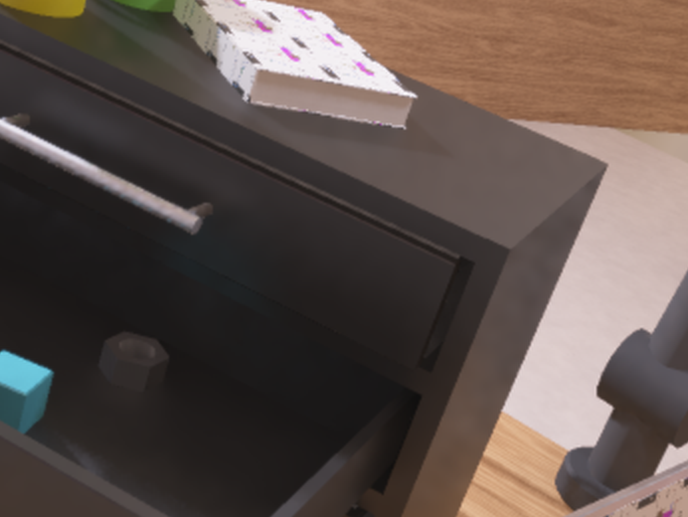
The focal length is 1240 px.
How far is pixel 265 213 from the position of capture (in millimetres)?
772

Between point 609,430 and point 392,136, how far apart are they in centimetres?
53.8

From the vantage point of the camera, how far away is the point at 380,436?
764 millimetres

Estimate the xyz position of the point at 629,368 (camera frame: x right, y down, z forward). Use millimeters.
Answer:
(283, 110, 1225)

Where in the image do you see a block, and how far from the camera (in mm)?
(10, 390), 716 mm

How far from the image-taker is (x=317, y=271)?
2.518 ft

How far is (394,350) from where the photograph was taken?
0.760 m

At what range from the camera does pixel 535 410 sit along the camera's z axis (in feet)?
9.435

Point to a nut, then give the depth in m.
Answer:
(134,362), 0.810 m

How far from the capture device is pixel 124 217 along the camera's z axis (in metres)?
0.815

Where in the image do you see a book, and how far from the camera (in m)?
(291, 58), 0.859 m

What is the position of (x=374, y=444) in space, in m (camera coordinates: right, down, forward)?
(0.019, 0.115, 0.758)

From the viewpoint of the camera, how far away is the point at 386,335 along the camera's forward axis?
75.9 centimetres

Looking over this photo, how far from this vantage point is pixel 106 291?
2.949 ft
